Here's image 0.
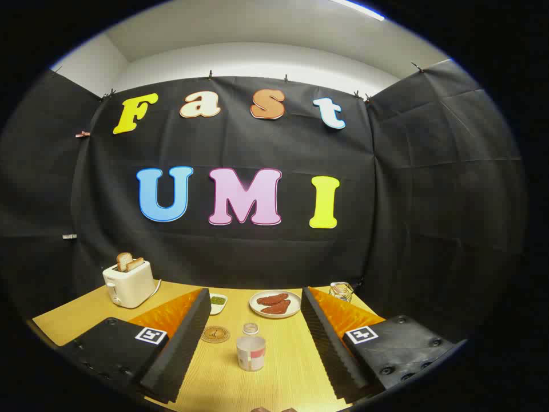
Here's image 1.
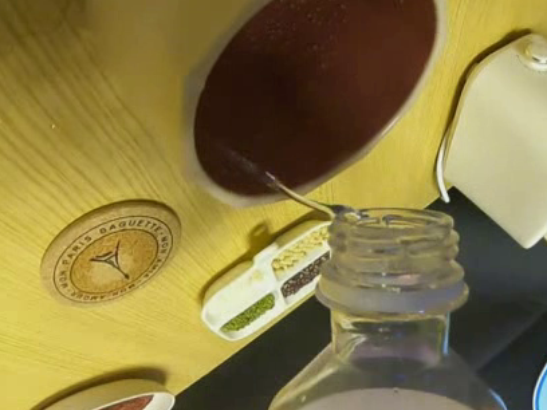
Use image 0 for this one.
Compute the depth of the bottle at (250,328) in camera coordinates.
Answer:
About 26.8 centimeters.
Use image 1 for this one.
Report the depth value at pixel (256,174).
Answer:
About 12.6 centimeters.
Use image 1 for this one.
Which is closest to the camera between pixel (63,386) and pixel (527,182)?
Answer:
Pixel (63,386).
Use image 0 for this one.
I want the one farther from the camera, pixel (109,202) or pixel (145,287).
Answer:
Pixel (109,202).
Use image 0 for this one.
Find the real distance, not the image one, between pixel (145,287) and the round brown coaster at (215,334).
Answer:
About 36.4 centimeters.
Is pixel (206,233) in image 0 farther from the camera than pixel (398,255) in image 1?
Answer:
Yes.
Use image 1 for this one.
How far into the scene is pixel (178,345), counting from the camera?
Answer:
About 40.3 centimeters.
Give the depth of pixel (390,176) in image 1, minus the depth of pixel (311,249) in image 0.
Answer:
-45.8 centimeters.
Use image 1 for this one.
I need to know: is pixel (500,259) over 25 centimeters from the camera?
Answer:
Yes.
